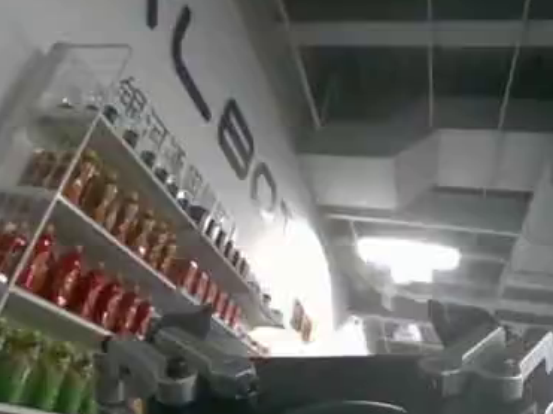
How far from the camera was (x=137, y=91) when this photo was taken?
2.515 metres

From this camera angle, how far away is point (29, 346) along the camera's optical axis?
1662 mm

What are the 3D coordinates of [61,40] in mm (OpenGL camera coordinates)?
(-872, 677, -2030)

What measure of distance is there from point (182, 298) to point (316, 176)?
2865 millimetres

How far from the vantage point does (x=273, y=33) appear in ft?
13.322

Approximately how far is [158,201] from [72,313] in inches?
23.52

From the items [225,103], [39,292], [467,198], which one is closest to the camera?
[39,292]

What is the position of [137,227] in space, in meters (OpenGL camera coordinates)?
(-0.581, -0.084, -2.115)

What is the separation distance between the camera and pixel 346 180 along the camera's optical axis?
496.0 cm

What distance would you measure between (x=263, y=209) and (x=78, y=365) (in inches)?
99.51

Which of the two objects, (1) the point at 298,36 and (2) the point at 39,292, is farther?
(1) the point at 298,36

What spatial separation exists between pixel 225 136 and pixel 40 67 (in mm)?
1717

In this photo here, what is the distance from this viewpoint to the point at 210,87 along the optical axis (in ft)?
10.634

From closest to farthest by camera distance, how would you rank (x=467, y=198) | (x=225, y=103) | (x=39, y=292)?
1. (x=39, y=292)
2. (x=225, y=103)
3. (x=467, y=198)

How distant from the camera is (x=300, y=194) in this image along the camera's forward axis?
5222 millimetres

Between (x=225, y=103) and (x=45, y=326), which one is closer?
(x=45, y=326)

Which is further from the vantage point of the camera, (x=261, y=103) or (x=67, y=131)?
(x=261, y=103)

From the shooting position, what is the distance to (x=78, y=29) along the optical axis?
2.111 m

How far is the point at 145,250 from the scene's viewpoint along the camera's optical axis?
2.183m

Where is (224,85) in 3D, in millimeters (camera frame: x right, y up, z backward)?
(-355, 834, -3399)

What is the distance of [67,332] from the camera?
1865 millimetres

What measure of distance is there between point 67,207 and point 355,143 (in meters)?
3.301

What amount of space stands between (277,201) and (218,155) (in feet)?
4.203
